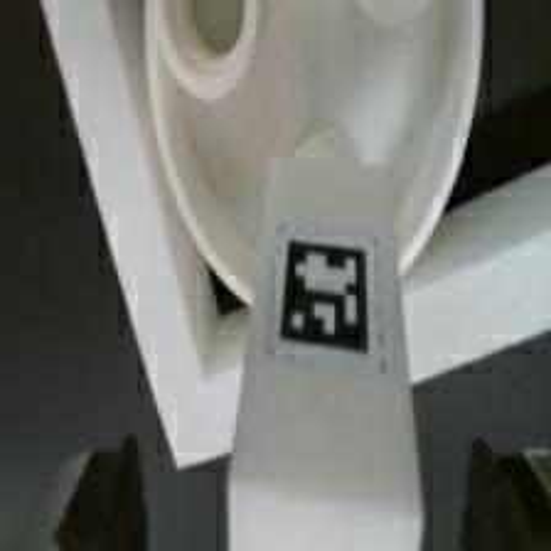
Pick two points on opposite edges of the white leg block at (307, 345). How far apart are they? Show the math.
Actual size ≈ 3.4 cm
Opposite edges: (249, 345), (404, 345)
Size in pixels = 404 − 249 = 155 px
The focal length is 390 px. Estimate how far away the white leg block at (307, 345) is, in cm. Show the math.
Depth = focal length × actual size / size in pixels = 390 × 3.4 / 155 = 8.6 cm
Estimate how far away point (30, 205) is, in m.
0.170
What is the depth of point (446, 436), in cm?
18.2
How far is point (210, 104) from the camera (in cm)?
14.3
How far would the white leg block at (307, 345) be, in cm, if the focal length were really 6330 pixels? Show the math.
Depth = focal length × actual size / size in pixels = 6330 × 3.4 / 155 = 138.9 cm
